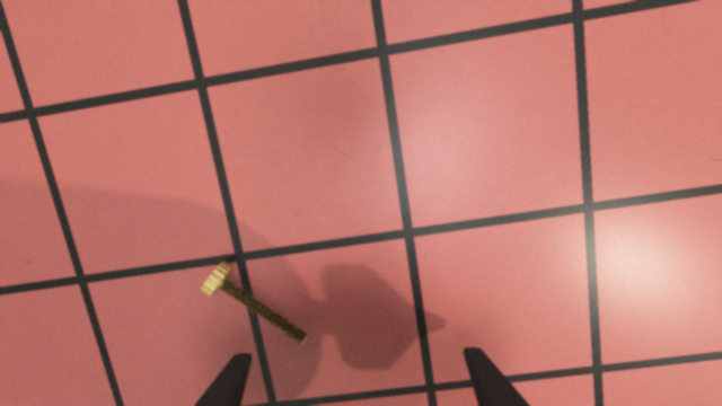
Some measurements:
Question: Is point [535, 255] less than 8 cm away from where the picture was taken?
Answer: no

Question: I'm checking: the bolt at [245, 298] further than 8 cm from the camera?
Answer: yes

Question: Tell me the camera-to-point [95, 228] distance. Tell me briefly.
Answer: 13.5 cm from the camera.

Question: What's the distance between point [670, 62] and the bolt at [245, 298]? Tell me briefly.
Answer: 15.4 cm

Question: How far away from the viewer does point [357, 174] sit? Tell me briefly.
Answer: Point [357, 174] sits about 12.8 cm away.

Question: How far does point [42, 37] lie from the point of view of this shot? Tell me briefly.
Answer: Roughly 12.4 cm from the viewpoint.

